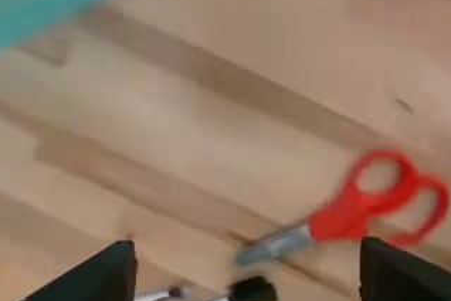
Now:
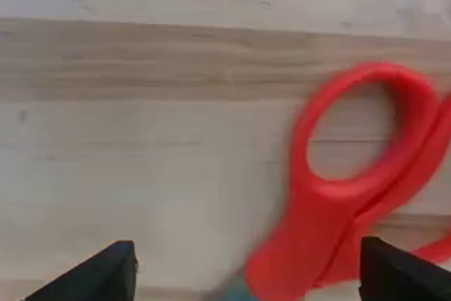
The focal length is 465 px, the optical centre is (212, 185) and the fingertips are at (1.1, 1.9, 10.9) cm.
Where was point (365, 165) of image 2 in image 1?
[381, 190]
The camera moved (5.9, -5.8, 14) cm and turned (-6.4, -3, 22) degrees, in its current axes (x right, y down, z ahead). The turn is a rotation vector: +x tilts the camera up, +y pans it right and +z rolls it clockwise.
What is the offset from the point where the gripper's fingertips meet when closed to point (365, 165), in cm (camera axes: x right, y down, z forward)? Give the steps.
Same point in image 1: (381, 190)
Lens distortion: small
Corrected for the turn = (381, 190) rotated by (6.4, 3, -22) degrees = (390, 68)
Parallax in y = 68 - 165 = -97 px
Pixels from centre = 68 - 185 = -117 px
Depth = (focal length × move down - pixels from centre × move ahead) / parallax = (465 × (-5.8) - (-117) × 14) / (-97) = (-2697 - (-1638)) / (-97) = -1059 / (-97) = 10.9 cm
Right of the camera = (x - centre x) × depth / focal length = (365 - 212) × 10.9 / 465 = 3.6 cm
Down from the camera = (y - centre y) × depth / focal length = (165 - 185) × 10.9 / 465 = -0.5 cm
From the fingertips = (right, down, depth) - fingertips = (3.6, -0.5, 10.9) - (1.1, 1.9, 10.9) = (2.5, -2.4, 0.0) cm
Between the fingers? no
